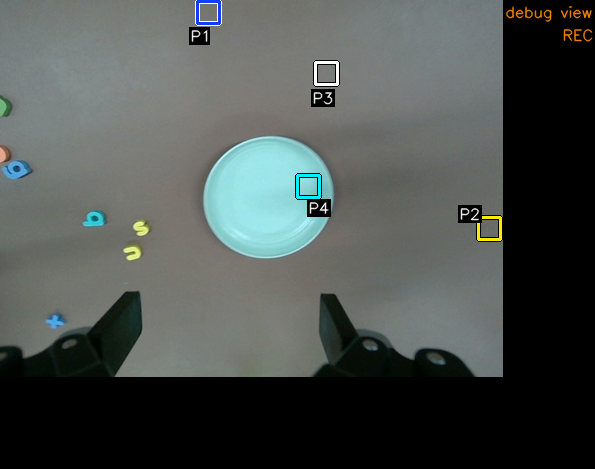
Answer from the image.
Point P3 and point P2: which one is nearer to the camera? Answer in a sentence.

I'd say point P3.

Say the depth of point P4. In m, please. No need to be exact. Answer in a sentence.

I'd say 0.48 m.

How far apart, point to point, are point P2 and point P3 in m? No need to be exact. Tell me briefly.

Approximately 0.40 m.

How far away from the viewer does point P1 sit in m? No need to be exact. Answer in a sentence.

That's 0.41 m.

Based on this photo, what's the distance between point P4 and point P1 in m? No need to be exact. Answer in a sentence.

I get 0.29 m.

